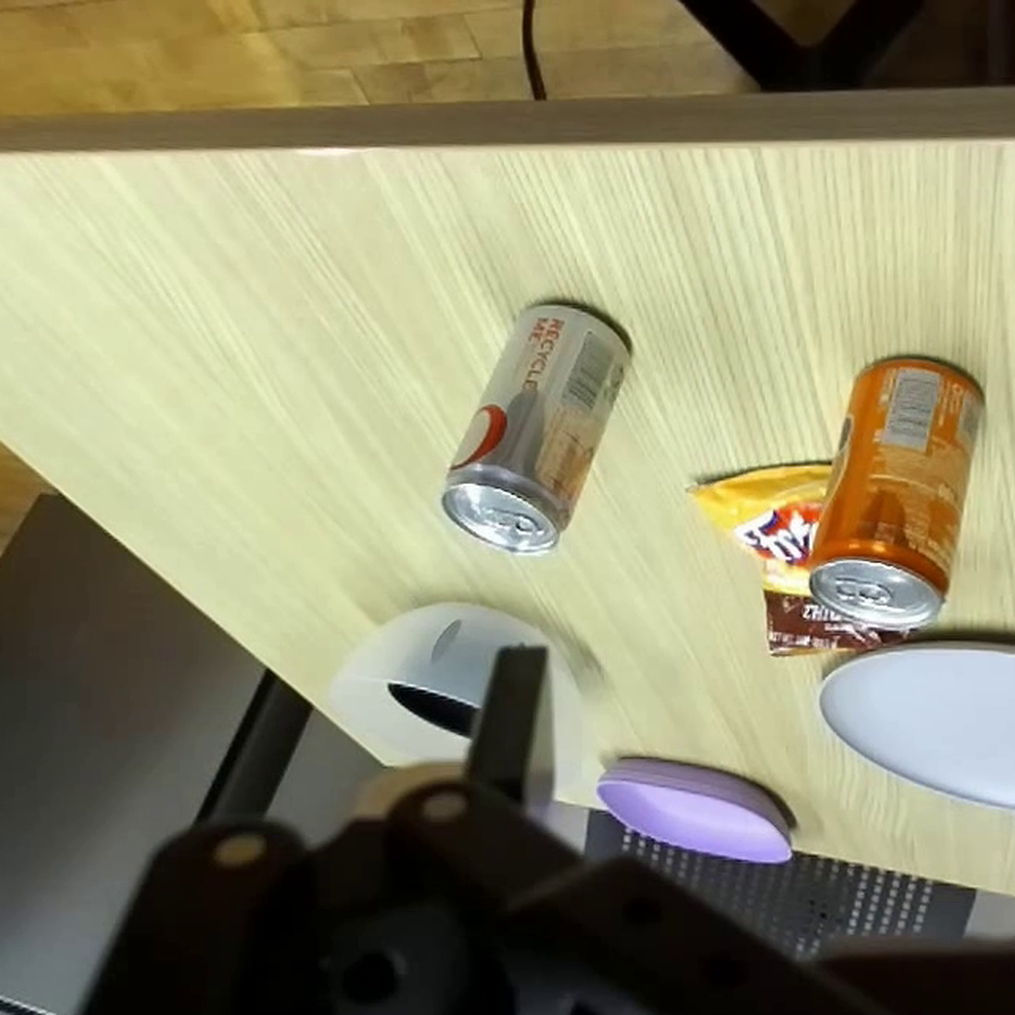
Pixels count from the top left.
Q1. To start with the rightmost of the two items in the image, which should the arm pick up, the orange soda can at [882, 550] or the silver can at [552, 389]?
A1. the orange soda can

Q2. Which way does the orange soda can at [882, 550] slide in the picture if it's pulled toward the silver can at [552, 389], left or right?
A2. left

Q3. If you slide a card upward over the picture from the bottom, which of the orange soda can at [882, 550] or the silver can at [552, 389] disappears later?
A3. the silver can

